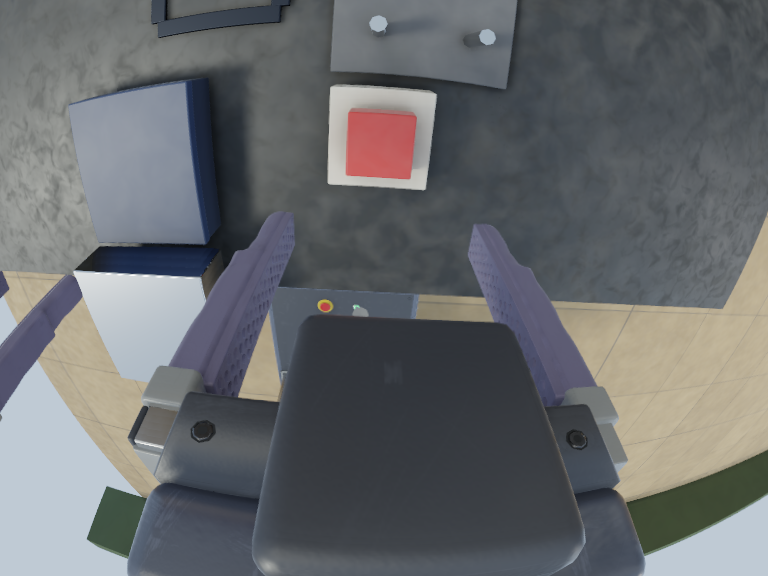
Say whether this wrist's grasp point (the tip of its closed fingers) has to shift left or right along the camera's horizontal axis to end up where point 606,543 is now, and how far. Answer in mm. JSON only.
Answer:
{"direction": "right", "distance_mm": 35}

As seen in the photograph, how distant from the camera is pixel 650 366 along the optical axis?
5.795 feet

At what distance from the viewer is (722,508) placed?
2771 mm

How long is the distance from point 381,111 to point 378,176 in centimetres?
6.6

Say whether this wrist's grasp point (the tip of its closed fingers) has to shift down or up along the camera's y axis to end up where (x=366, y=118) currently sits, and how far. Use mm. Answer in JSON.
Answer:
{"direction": "up", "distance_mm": 136}

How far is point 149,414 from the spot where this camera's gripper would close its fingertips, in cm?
12.4

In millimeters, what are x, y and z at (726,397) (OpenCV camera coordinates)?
(2902, 928, 2101)

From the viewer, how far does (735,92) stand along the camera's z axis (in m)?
0.335

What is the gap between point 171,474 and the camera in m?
0.048

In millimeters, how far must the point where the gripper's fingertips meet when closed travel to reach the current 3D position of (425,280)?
367

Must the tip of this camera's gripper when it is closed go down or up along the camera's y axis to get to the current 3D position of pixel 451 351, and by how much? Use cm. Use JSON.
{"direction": "down", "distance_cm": 3.3}

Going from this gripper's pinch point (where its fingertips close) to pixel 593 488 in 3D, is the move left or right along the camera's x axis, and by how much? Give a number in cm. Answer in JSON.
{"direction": "right", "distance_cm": 3.6}

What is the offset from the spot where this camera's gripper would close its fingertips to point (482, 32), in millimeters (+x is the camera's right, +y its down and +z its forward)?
(90, -208, 109)

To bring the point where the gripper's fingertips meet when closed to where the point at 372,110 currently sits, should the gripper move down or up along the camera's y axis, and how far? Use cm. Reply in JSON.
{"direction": "up", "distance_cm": 15.1}

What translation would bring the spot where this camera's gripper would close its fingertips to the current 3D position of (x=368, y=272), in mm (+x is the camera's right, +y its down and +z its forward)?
(-21, 3, 354)

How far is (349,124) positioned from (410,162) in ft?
0.232

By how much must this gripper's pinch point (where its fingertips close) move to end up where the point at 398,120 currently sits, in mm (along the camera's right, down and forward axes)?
(14, -134, 162)

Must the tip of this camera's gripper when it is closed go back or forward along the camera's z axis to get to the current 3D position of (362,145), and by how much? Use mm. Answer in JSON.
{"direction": "forward", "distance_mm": 175}

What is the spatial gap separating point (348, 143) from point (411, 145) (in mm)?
61

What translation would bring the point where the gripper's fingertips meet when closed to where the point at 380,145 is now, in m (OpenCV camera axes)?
(-0.003, -0.113, 0.176)
